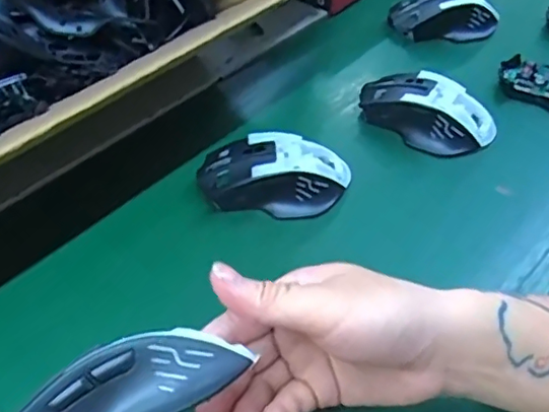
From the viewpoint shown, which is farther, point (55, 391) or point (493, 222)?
point (493, 222)

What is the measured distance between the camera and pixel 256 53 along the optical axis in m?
0.59

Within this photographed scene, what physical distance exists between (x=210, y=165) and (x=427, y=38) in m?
0.28

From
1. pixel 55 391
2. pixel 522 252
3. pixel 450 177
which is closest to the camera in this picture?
pixel 55 391

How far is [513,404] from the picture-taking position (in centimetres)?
29.5

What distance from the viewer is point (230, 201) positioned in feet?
1.45

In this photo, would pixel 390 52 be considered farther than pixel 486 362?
Yes

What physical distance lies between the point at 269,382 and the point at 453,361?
0.09 m

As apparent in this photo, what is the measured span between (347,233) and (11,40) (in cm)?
28.7

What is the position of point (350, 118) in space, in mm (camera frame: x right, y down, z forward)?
(68, -78, 524)

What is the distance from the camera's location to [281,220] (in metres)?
0.45

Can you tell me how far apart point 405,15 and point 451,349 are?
428 millimetres

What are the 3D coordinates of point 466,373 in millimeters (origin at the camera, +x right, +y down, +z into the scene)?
(94, 82, 287)

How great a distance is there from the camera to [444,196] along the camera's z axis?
44.7 cm

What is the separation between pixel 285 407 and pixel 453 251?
7.59 inches

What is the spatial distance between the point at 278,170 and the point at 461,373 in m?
0.20

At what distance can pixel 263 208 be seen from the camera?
0.44 metres

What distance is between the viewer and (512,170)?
46.6 cm

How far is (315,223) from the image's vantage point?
0.44 meters

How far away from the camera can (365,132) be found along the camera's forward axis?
507 millimetres

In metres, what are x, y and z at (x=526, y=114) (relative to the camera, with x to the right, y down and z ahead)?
(0.221, -0.081, 0.515)

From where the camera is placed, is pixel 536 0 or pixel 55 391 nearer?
pixel 55 391

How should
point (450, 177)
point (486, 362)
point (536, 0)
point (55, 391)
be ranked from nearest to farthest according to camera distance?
point (55, 391) → point (486, 362) → point (450, 177) → point (536, 0)
